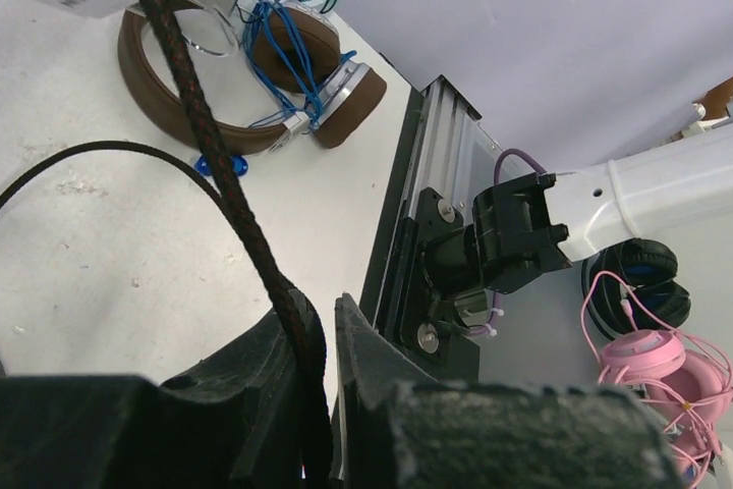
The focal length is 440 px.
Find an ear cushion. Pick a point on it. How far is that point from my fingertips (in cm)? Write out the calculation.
Where the fingertips would meet: at (320, 300), depth ≈ 14.9 cm
Ear cushion: at (357, 107), depth ≈ 38.9 cm
Ahead = object depth − fingertip depth = 38.9 − 14.9 = 24.0 cm
Right of the fingertips ≈ 2.5 cm
Down from the fingertips ≈ -14.3 cm
Total distance = √(ahead² + right² + down²) = √(24.0² + 2.5² + (-14.3)²) = 28.0 cm
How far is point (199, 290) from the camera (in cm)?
30.9
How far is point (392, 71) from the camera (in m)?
0.560
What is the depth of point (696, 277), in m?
0.777
